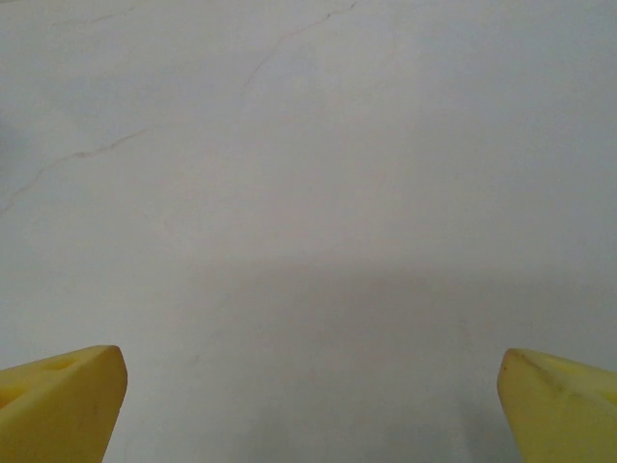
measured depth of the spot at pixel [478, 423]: 12.3 centimetres
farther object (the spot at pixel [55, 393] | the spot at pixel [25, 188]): the spot at pixel [25, 188]
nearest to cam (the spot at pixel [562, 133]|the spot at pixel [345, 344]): the spot at pixel [345, 344]
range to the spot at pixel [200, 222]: 18.9 centimetres
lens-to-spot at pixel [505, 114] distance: 18.5 centimetres
